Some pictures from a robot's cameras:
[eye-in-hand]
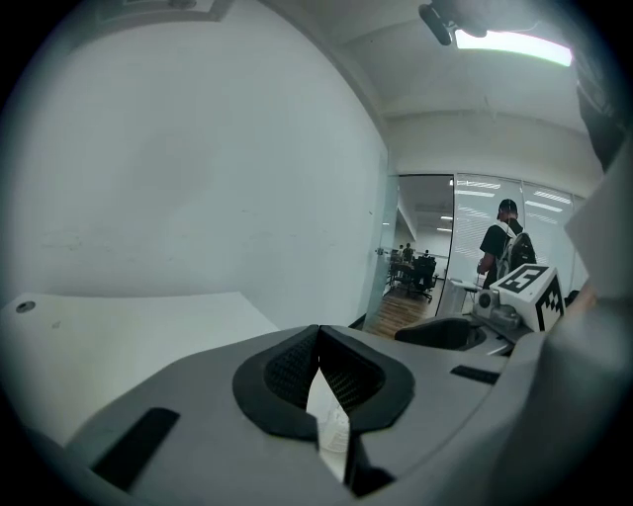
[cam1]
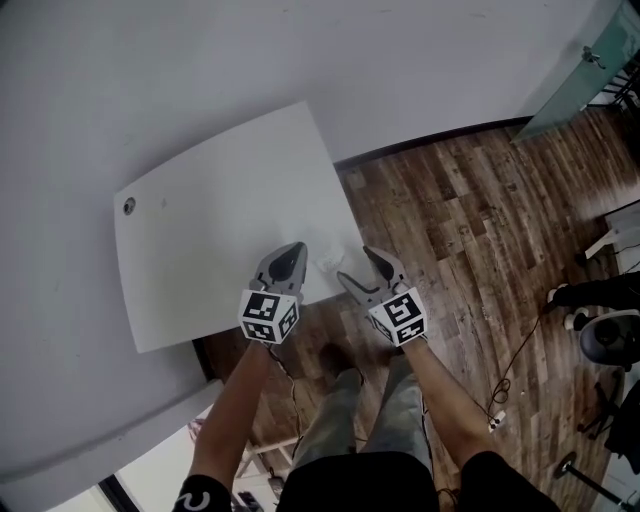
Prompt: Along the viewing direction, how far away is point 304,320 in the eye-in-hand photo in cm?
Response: 95.0 centimeters or so.

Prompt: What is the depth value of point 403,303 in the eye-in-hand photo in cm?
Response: Depth: 274.8 centimeters.

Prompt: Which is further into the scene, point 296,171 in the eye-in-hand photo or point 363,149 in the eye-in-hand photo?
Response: It would be point 363,149 in the eye-in-hand photo.

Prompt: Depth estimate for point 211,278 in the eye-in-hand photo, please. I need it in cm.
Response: Somewhere near 48.8 centimeters.

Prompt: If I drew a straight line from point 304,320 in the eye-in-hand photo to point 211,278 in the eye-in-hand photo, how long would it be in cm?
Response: 66.5 centimeters or so.

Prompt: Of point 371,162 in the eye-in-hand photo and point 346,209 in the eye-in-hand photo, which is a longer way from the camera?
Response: Point 371,162 in the eye-in-hand photo, it's more distant.

